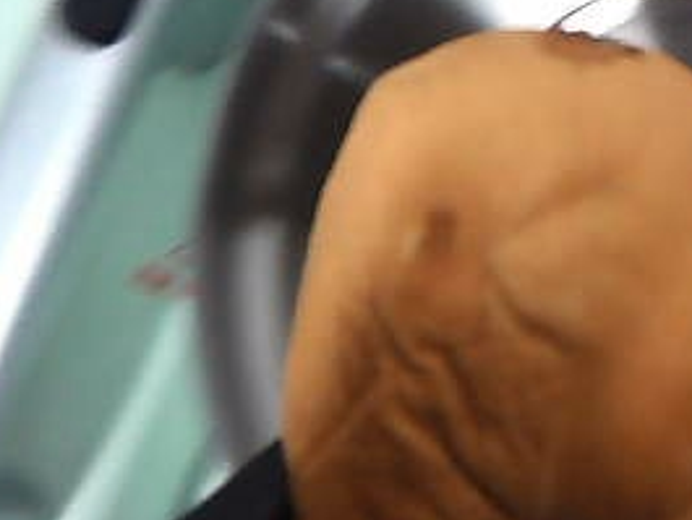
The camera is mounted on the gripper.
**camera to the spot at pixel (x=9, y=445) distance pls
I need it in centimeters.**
roughly 24 centimetres

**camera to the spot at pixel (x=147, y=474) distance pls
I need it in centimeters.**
roughly 26 centimetres

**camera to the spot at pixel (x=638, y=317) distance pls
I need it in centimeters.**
roughly 9 centimetres

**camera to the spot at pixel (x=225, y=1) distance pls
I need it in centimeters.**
roughly 22 centimetres

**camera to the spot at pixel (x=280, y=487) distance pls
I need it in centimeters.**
roughly 11 centimetres

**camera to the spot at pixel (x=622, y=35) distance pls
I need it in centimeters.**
roughly 20 centimetres

